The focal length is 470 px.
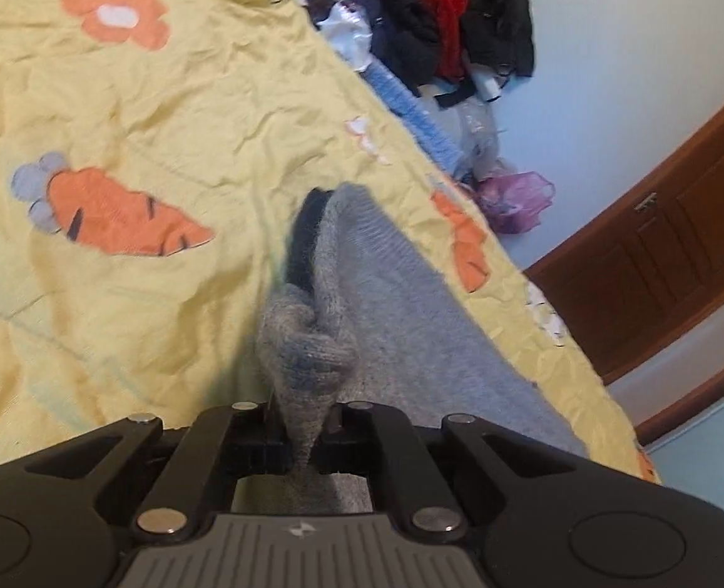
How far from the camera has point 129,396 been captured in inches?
5.72

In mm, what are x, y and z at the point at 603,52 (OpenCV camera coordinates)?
(1188, -1105, 1784)

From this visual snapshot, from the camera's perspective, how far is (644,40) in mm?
1694

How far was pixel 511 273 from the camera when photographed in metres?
0.58

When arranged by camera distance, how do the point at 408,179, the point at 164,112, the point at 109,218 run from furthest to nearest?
the point at 408,179 → the point at 164,112 → the point at 109,218

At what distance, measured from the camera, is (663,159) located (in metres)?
1.92

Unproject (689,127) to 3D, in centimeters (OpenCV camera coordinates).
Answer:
(167.6, -78.1, 180.5)

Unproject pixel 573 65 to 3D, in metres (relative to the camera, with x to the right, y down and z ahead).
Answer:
(1.037, -1.047, 1.858)

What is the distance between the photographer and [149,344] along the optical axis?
0.16 m

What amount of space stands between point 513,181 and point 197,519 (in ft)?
6.71

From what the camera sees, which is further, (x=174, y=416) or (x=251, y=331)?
(x=251, y=331)

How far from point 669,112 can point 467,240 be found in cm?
207.8

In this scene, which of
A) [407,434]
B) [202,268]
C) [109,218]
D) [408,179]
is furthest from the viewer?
[408,179]

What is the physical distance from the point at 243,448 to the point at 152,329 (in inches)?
3.70

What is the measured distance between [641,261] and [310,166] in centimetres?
234.8

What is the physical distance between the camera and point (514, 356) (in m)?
0.45

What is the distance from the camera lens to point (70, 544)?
4.7 cm

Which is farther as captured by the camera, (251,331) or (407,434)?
(251,331)

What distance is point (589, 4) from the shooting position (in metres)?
1.70

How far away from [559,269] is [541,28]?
1.20m

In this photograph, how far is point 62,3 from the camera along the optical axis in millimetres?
231

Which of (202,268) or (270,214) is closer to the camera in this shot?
(202,268)

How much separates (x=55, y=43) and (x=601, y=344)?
2.70m
